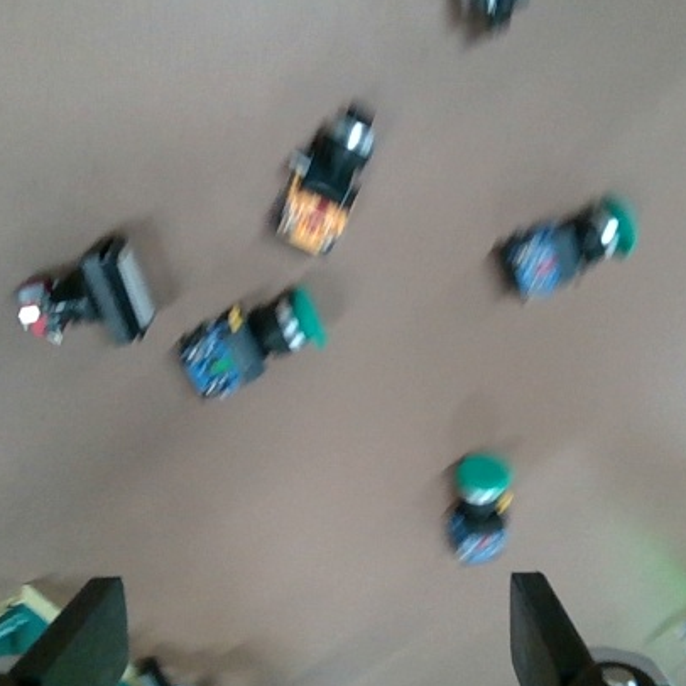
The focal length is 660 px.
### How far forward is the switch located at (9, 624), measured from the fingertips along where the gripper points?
22.1cm

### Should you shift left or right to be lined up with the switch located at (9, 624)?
left

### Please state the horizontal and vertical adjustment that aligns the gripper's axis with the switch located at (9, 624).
left: 20.4cm / down: 13.7cm

